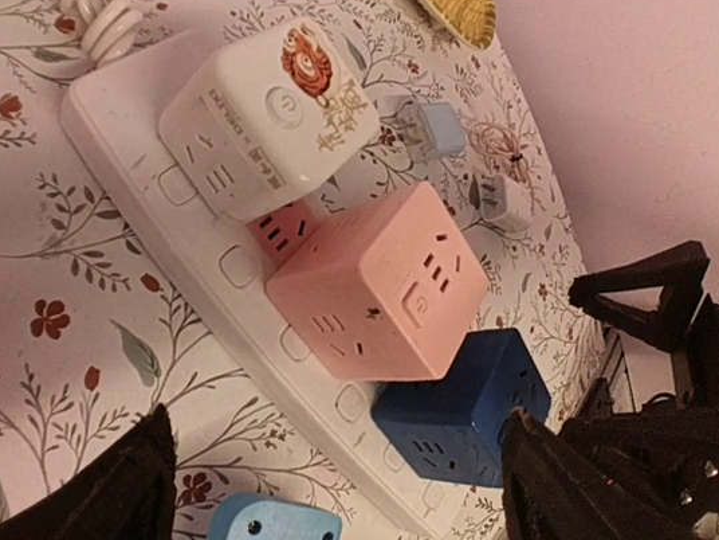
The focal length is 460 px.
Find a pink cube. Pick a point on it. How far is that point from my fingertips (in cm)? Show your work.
Where the fingertips would meet: at (339, 443), depth ≈ 9.4 cm
Pink cube: at (382, 292), depth ≈ 15.1 cm
Forward = object depth - fingertip depth = 15.1 - 9.4 = 5.7 cm
Right of the fingertips ≈ 1.5 cm
Down from the fingertips ≈ -2.5 cm
Total distance = sqrt(forward^2 + right^2 + down^2) = sqrt(5.7^2 + 1.5^2 + (-2.5)^2) = 6.4 cm
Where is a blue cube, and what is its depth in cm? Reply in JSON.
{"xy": [444, 425], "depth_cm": 17.5}
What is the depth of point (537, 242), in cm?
43.7
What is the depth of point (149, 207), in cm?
16.6
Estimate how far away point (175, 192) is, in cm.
17.4
